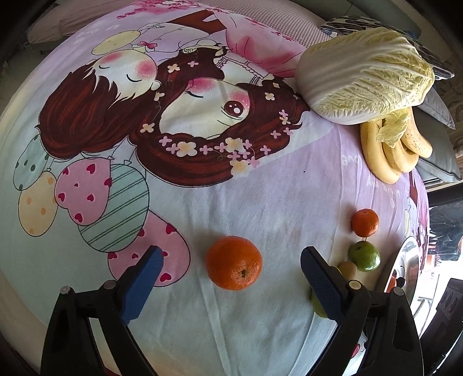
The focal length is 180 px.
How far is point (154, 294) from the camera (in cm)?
11.4
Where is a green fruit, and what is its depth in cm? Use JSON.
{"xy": [364, 253], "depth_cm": 15.3}
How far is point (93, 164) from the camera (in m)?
0.12
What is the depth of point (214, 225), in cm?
13.6
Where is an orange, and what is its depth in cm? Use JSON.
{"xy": [233, 260], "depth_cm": 10.7}
